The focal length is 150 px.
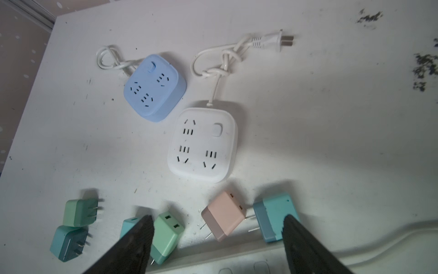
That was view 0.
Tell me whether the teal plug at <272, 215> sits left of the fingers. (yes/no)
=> no
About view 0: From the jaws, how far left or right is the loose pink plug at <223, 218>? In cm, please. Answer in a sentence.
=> The left-right offset of the loose pink plug at <223, 218> with respect to the end effector is 0.9 cm right.
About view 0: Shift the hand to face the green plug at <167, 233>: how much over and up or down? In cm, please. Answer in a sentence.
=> To line the gripper up with the green plug at <167, 233>, it should move 6.8 cm left and 11.9 cm down.
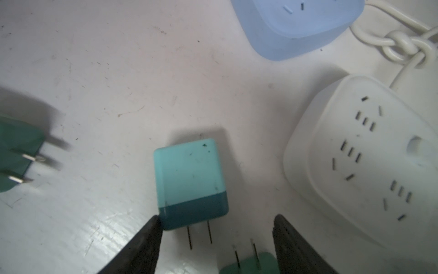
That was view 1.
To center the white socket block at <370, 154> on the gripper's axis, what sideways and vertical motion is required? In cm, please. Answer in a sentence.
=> The horizontal and vertical correction to target the white socket block at <370, 154> is 10.4 cm right and 3.0 cm up.
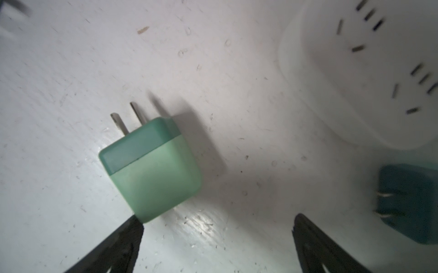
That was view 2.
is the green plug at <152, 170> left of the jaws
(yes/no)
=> yes
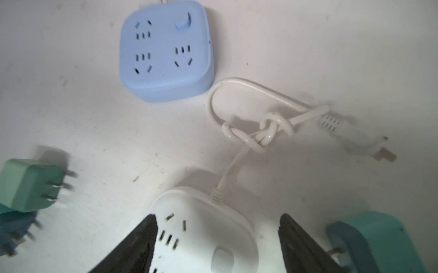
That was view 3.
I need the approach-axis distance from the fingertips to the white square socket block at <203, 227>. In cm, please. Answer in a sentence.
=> Only counting the approach direction, the white square socket block at <203, 227> is forward of the fingertip plane by 1.6 cm.
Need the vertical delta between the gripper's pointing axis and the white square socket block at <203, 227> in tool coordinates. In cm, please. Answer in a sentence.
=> The up/down offset of the white square socket block at <203, 227> from the tool axis, in the end effector's frame, is 2.9 cm down.
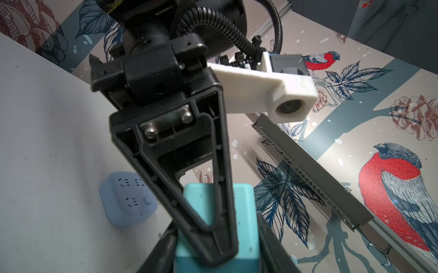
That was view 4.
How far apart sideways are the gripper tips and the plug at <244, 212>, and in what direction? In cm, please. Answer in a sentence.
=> Taken left-right from the claw, the plug at <244, 212> is located 1.4 cm right.
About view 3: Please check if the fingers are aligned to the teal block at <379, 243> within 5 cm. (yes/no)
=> no
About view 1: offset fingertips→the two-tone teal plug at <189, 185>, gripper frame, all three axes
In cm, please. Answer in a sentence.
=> For the jaws to reach the two-tone teal plug at <189, 185>, they need to travel 1.6 cm left, 2.1 cm up and 0.8 cm forward.
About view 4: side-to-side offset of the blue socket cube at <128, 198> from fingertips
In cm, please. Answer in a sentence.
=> The side offset from the fingertips to the blue socket cube at <128, 198> works out to 16.8 cm left.
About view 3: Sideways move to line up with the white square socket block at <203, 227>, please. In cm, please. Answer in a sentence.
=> The left-right offset of the white square socket block at <203, 227> with respect to the end effector is 1.0 cm left.
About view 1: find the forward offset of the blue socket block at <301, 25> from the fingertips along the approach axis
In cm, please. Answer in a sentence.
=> The forward offset of the blue socket block at <301, 25> from the gripper's fingertips along the approach axis is 7.2 cm.
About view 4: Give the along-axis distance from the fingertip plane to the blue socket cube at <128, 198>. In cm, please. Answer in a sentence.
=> Along the tool axis, the blue socket cube at <128, 198> sits beyond the tool tip by 14.8 cm.
